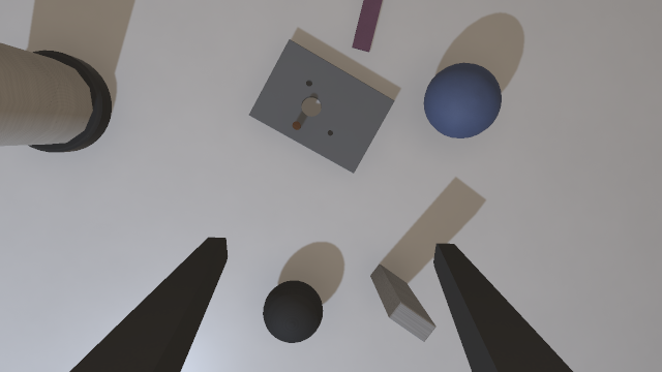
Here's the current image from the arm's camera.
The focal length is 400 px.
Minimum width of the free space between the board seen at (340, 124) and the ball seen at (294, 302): 11.5 cm
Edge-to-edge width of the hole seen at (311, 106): 1.9 cm
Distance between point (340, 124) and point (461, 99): 11.0 cm
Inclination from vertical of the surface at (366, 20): 90 deg
